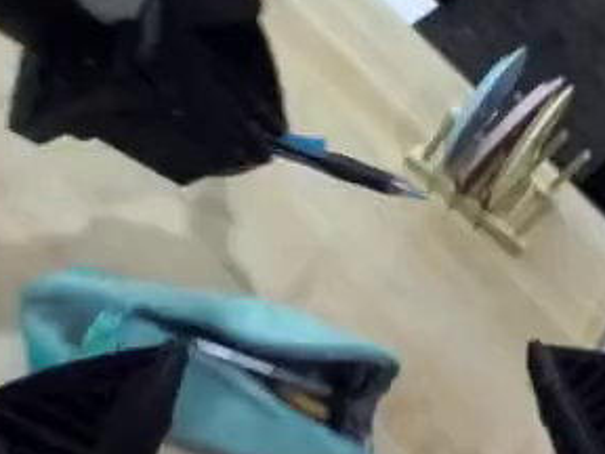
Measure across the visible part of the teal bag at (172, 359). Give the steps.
Real span ≈ 22.4 cm
Edges: (22, 310), (369, 423)
Span in the image = √((369 - 22)² + (423 - 310)²) = 365 px
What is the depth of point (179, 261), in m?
0.549
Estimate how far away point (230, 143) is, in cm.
30.9
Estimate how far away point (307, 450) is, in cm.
45.5
